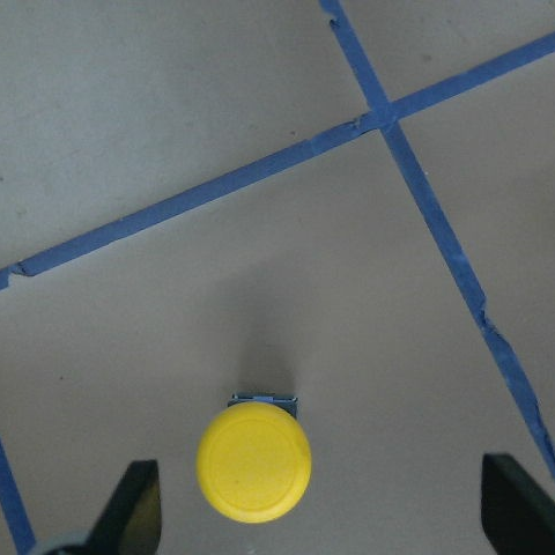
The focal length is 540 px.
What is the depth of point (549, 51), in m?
0.274
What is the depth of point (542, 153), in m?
0.266
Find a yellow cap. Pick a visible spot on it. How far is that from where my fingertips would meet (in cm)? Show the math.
Where the fingertips would meet: pixel (317, 471), depth ~ 16.0 cm
Yellow cap: pixel (253, 465), depth ~ 18.1 cm
Forward = object depth - fingertip depth = 18.1 - 16.0 = 2.1 cm
Right of the fingertips ~ -2.0 cm
Down from the fingertips ~ 0.6 cm
Distance = sqrt(forward**2 + right**2 + down**2) = sqrt(2.1**2 + (-2.0)**2 + 0.6**2) = 3.0 cm
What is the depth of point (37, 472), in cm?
25.6
